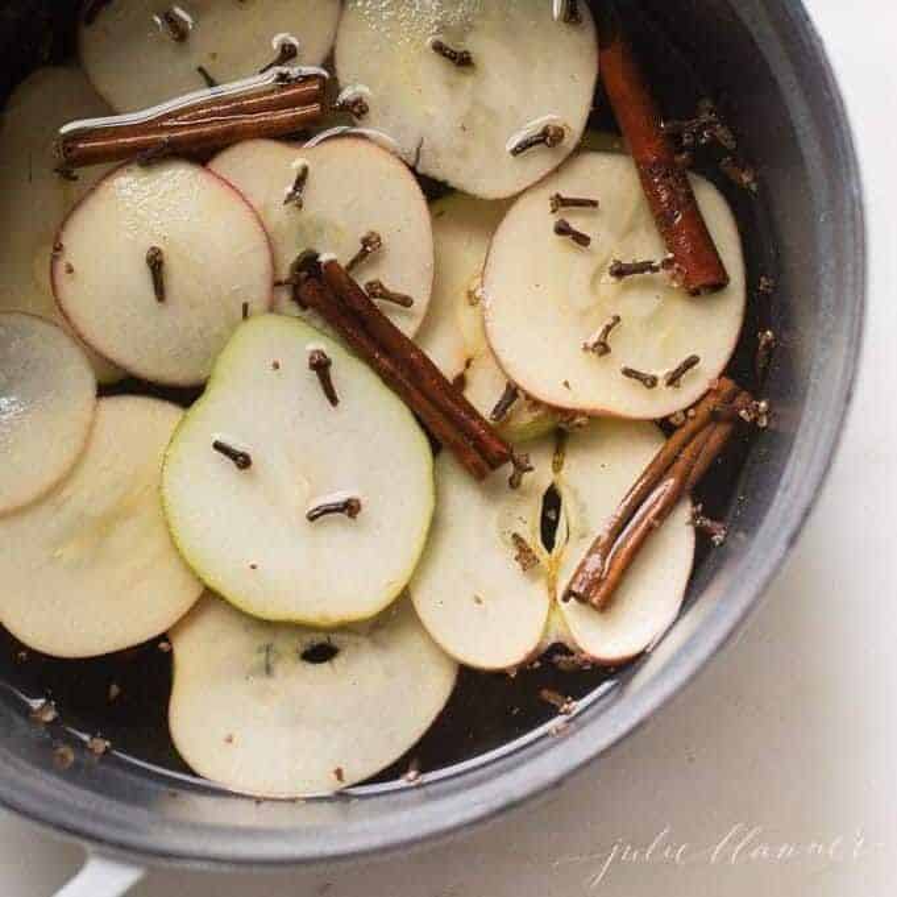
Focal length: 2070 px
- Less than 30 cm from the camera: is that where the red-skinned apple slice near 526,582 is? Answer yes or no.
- No
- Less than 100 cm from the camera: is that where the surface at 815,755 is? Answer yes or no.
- Yes
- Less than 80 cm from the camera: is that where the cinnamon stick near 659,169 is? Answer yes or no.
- Yes
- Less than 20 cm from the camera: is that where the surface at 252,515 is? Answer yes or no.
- No
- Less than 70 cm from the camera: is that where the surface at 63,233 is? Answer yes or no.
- Yes
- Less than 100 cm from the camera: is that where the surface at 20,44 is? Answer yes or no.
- Yes
